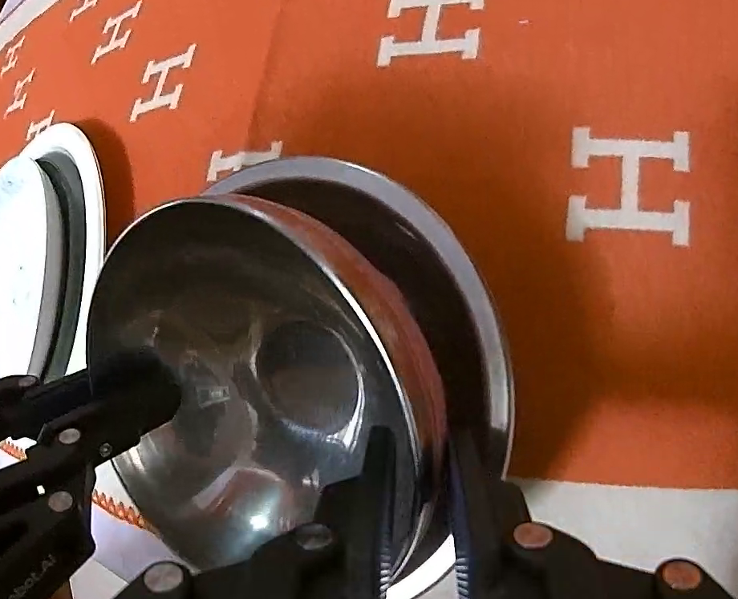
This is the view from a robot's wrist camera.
From the viewpoint of this photo, the bowl at (249, 370) is 17.5 cm away.
The spot at (691, 99) sits 14.6 cm from the camera.
The camera is separated from the spot at (53, 317) by 24.2 cm.
The camera is separated from the spot at (80, 288) by 24.6 cm.
The estimated depth of the spot at (79, 86) from the camera is 31.4 cm.
In this image, the depth of the spot at (622, 235) is roughly 15.5 cm.
